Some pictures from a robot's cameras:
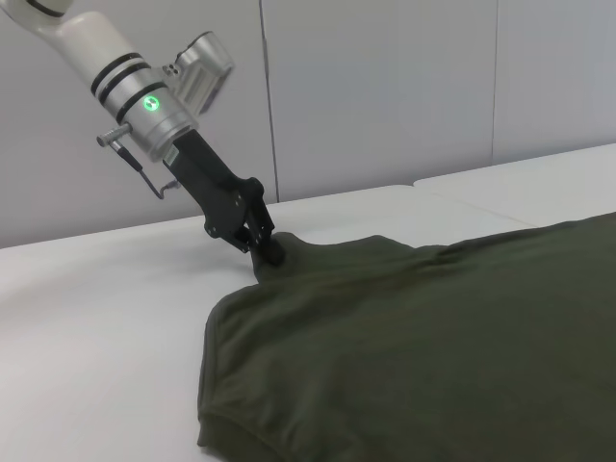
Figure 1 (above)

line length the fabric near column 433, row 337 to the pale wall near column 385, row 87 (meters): 0.56
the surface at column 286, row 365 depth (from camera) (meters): 0.39
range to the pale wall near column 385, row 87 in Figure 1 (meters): 0.89
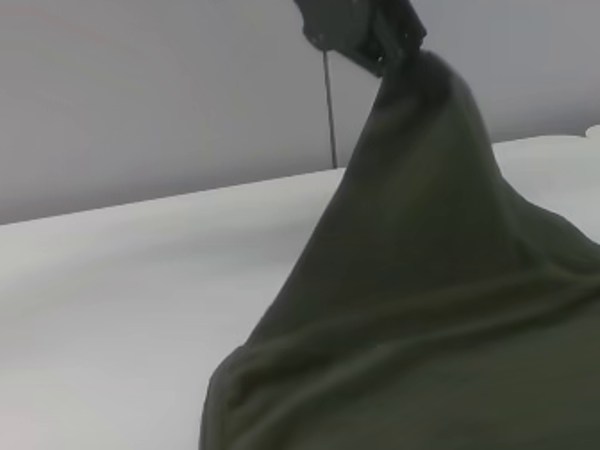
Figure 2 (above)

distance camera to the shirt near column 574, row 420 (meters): 0.41
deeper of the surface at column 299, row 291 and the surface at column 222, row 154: surface at column 222, row 154
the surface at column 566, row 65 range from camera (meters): 0.92
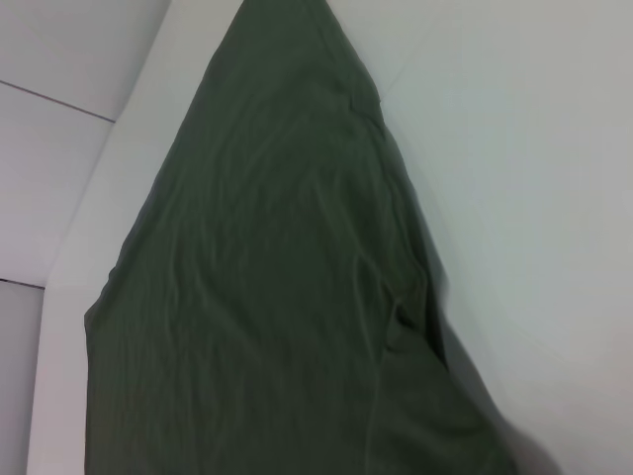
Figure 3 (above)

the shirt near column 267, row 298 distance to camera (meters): 0.37
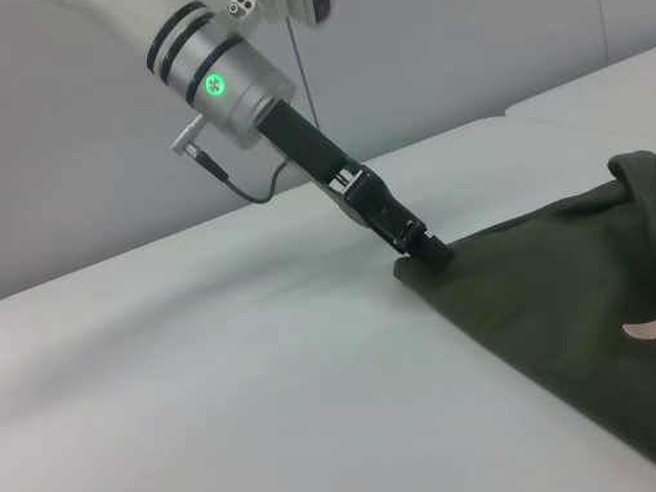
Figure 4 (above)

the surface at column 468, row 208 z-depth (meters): 0.66
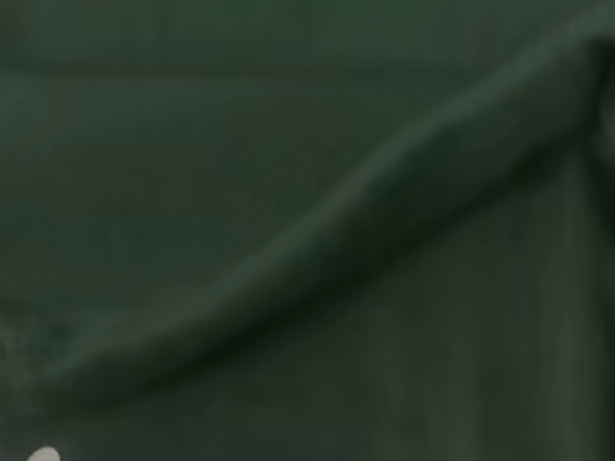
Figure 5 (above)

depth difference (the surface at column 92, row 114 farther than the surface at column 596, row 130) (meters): 0.06
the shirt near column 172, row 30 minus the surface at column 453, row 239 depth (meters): 0.05
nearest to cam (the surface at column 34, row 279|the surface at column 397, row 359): surface at column 397, row 359
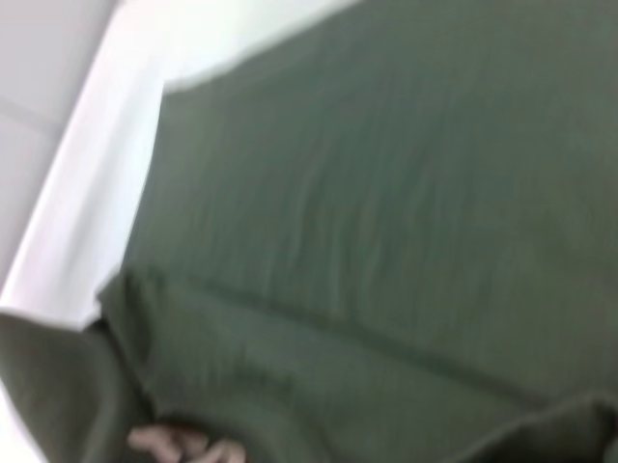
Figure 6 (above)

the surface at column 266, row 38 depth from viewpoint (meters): 0.54
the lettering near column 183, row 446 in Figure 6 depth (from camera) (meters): 0.40
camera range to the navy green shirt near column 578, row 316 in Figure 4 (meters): 0.43
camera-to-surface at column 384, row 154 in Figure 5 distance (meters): 0.29
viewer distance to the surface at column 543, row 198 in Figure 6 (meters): 0.29
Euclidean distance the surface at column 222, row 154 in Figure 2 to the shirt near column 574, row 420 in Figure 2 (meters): 0.49
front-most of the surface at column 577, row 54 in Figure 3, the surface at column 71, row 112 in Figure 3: surface at column 577, row 54 in Figure 3
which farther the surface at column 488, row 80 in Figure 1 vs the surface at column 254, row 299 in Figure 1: surface at column 488, row 80 in Figure 1
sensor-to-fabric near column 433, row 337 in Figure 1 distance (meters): 0.42
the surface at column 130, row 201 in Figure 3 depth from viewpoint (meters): 0.75
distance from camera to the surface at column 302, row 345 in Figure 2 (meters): 0.49
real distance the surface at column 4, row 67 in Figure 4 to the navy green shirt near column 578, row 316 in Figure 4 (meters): 0.59
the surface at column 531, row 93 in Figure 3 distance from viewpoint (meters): 0.24
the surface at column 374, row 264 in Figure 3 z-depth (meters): 0.28
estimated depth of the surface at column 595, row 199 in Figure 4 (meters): 0.54
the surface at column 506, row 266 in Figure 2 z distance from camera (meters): 0.55
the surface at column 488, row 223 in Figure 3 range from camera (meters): 0.24
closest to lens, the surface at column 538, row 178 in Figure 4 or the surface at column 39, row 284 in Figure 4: surface at column 538, row 178 in Figure 4
